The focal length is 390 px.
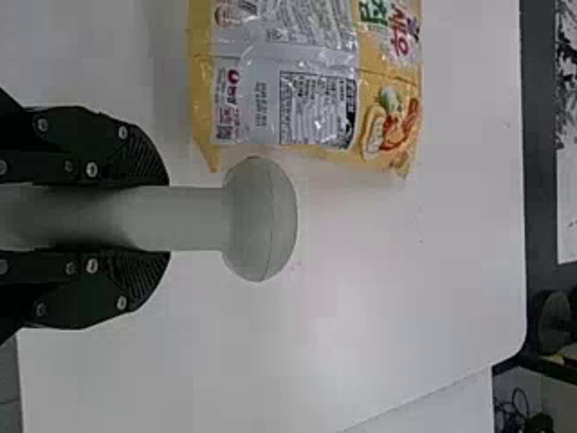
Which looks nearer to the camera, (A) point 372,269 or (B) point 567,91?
(A) point 372,269

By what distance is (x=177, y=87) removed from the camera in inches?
11.83

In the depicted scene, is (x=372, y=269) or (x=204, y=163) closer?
(x=204, y=163)

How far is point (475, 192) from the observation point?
49.2cm

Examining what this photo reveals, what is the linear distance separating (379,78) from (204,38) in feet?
0.469

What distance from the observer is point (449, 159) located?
0.468 meters

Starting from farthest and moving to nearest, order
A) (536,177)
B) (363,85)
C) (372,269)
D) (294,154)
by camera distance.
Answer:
(536,177), (372,269), (294,154), (363,85)

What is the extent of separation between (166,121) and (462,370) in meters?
0.450

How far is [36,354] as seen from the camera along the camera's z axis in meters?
0.259

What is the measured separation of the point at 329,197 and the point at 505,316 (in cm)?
33.8

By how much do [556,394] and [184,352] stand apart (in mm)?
2322

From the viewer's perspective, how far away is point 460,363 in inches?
19.06

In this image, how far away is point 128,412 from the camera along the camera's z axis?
0.289 m

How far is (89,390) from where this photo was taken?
0.276 m

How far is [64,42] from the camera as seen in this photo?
0.262m

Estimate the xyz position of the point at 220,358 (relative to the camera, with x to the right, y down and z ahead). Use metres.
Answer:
(-0.056, 0.117, 0.325)

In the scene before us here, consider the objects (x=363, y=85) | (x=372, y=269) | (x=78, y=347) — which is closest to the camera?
(x=78, y=347)

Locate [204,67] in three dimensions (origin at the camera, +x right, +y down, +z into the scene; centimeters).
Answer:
(-6.0, -10.6, 27.8)

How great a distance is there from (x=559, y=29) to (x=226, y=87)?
96.68 inches

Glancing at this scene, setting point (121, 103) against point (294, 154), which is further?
point (294, 154)

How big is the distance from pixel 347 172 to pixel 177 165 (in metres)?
0.167

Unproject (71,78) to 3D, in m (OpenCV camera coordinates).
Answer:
(-0.147, -0.093, 0.264)

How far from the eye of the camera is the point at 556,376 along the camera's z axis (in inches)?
49.06
